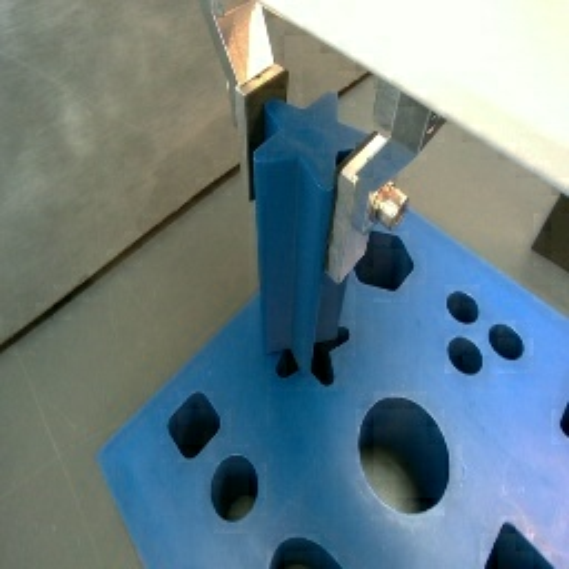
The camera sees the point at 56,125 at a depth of 0.279 m.
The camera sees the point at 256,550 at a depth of 0.150 m.
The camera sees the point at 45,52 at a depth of 0.276 m.
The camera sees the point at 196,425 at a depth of 0.200 m.
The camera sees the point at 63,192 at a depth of 0.282 m.
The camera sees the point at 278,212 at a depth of 0.131 m.
